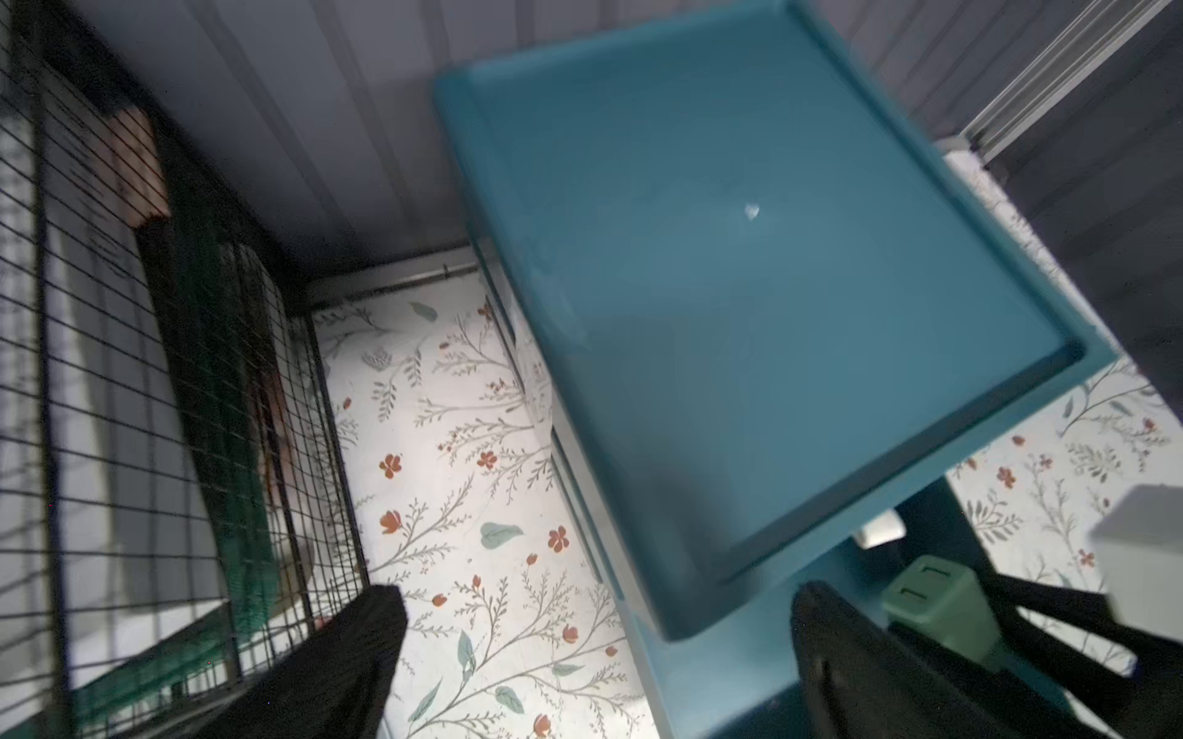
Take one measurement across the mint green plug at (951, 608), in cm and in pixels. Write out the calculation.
True span ≈ 3.4 cm
Edges: (935, 641), (971, 569)
Span in pixels = √((971 - 935)² + (641 - 569)²) = 80 px
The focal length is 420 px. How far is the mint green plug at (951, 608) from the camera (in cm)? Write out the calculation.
Distance from the camera = focal length × true span / span in pixels = 420 × 3.4 / 80 = 17.9 cm
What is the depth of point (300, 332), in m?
0.348
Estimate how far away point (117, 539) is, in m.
0.125
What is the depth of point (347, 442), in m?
0.328
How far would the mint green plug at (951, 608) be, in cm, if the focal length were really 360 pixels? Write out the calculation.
Distance from the camera = focal length × true span / span in pixels = 360 × 3.4 / 80 = 15.3 cm
